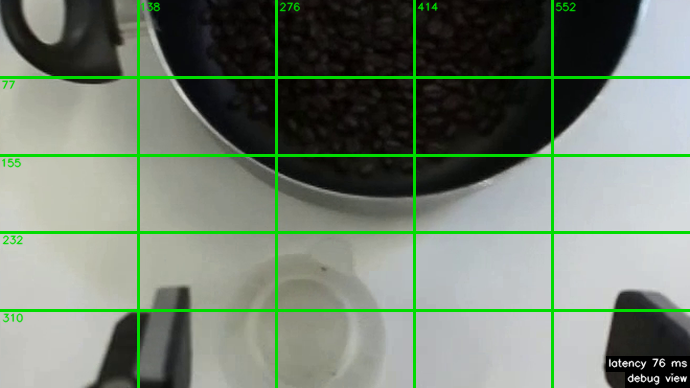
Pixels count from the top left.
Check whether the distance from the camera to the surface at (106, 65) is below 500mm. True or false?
True
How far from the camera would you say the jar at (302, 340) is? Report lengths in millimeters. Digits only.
462
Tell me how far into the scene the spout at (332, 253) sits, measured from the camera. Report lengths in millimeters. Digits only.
474
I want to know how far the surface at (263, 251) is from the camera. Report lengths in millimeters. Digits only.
472
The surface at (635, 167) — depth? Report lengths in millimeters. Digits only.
486
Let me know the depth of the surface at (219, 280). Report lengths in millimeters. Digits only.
468
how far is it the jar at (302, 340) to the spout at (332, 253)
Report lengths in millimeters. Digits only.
56
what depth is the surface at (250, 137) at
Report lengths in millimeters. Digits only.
469
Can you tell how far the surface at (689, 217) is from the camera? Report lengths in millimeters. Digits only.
482
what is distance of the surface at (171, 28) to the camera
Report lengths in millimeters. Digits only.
428
